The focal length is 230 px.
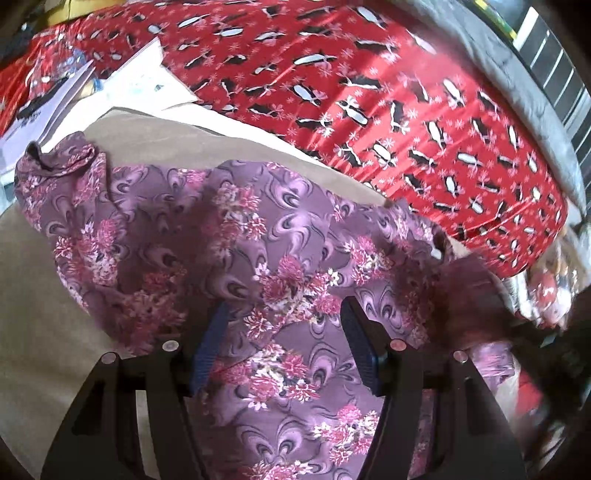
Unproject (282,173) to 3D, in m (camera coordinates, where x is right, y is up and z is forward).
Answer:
(-0.003, 0.063, 0.205)

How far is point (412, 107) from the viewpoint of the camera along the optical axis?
0.26 m

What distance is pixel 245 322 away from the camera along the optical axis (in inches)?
6.04

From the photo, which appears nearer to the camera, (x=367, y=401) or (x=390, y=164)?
(x=367, y=401)

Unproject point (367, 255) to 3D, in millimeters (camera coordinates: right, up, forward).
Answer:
(83, -14, 224)

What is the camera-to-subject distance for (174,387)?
0.171ft

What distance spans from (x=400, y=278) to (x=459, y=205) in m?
0.27

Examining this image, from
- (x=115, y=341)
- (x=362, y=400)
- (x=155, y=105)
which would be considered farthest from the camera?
(x=155, y=105)

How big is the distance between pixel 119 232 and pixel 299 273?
0.15 meters

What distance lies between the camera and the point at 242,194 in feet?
0.61

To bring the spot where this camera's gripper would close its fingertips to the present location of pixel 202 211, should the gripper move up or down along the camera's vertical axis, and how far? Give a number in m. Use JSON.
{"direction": "up", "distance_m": 0.061}

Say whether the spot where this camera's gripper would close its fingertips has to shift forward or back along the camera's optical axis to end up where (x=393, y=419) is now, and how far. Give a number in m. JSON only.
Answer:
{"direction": "back", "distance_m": 0.089}

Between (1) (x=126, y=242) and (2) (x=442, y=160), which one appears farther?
(2) (x=442, y=160)

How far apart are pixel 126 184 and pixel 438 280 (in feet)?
1.17

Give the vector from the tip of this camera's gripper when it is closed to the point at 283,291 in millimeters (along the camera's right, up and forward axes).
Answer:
(-2, -4, 44)

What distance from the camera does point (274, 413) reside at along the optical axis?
11.9 cm

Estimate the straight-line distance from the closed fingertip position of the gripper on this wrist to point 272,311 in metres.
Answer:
0.04

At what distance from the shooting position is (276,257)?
0.601 ft

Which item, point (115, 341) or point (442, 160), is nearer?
point (115, 341)

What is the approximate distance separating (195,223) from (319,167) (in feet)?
0.56

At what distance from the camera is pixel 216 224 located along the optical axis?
0.18 m

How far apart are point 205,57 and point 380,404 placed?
0.51m

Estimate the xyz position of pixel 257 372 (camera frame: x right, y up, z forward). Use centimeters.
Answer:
(-1.9, -8.7, 13.2)

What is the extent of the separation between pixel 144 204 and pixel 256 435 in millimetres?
203

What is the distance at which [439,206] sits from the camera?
0.37 meters

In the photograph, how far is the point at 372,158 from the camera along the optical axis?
13.76 inches

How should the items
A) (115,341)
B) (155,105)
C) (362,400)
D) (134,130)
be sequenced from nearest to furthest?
(115,341), (362,400), (134,130), (155,105)
